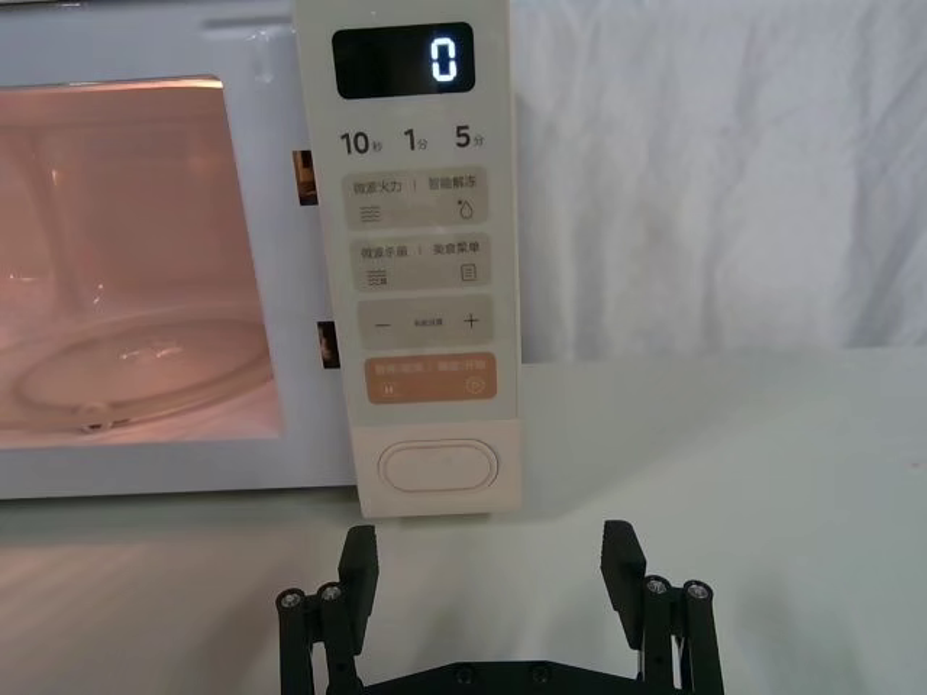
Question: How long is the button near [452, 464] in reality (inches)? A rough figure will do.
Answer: 2

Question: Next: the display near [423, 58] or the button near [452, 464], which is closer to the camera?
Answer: display

